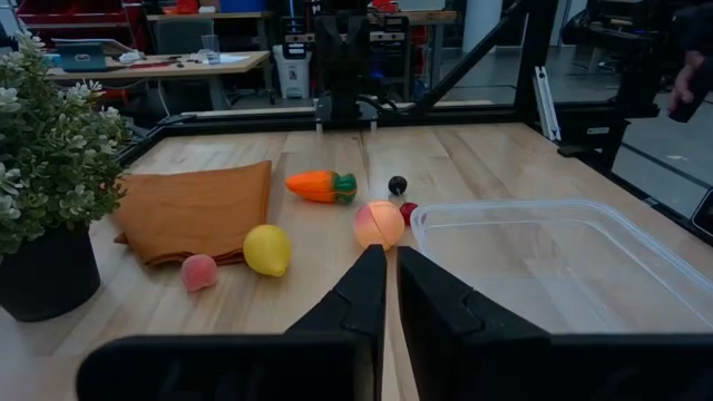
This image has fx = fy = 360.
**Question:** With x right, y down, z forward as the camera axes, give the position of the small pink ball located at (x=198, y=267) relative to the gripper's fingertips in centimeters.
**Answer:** (-15.4, 3.8, 21.4)

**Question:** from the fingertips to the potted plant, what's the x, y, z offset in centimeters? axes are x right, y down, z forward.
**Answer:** (-20.9, -6.5, 13.0)

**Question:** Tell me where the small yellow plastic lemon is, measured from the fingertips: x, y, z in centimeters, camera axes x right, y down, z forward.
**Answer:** (-9.4, 1.9, 21.7)

